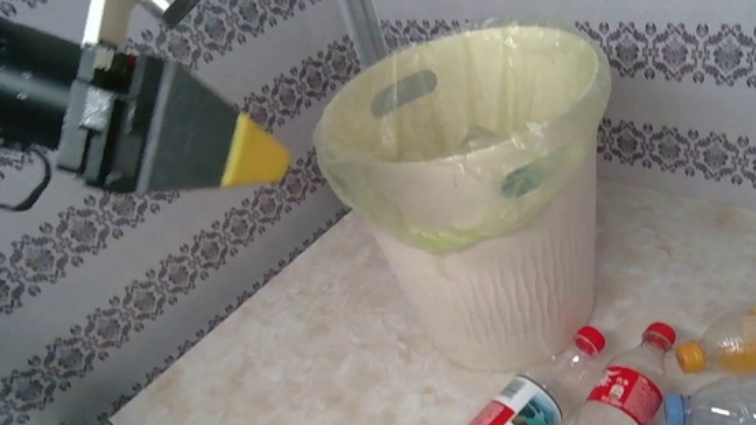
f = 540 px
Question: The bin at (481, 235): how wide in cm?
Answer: 24.6 centimeters

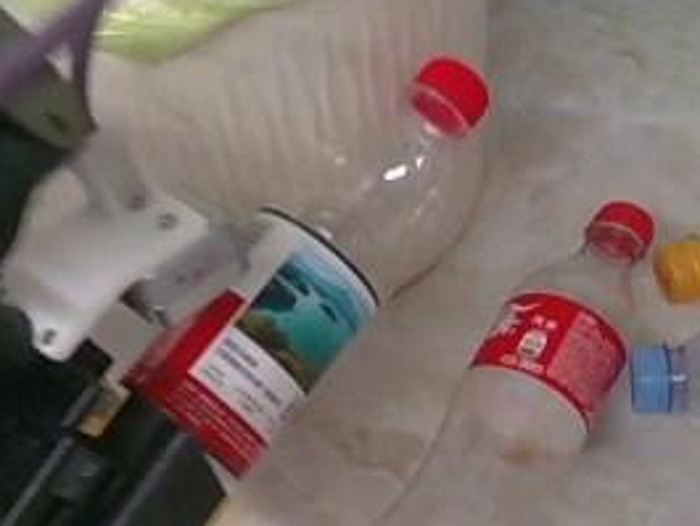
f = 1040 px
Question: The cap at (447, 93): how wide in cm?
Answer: 3.2 centimeters

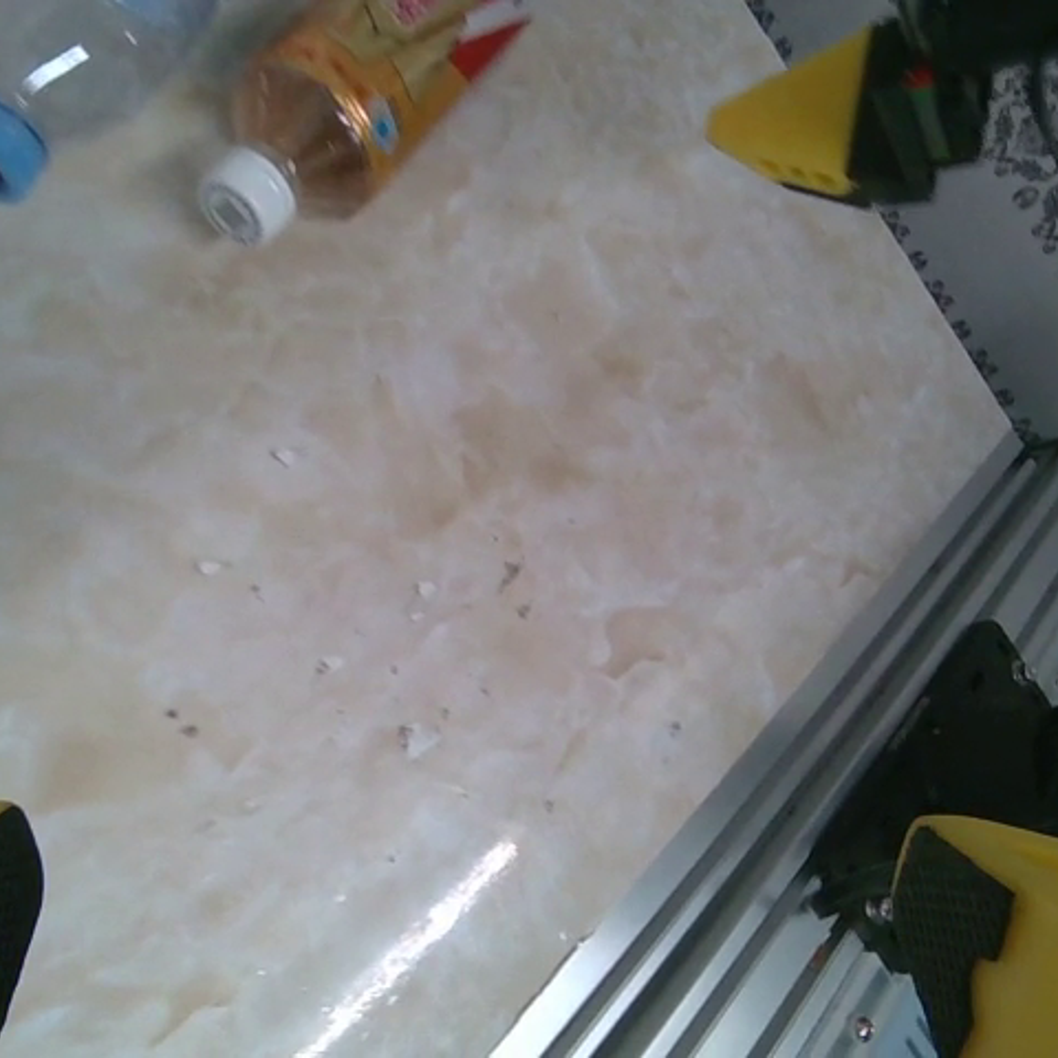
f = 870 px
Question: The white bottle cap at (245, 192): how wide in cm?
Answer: 3.0 centimeters

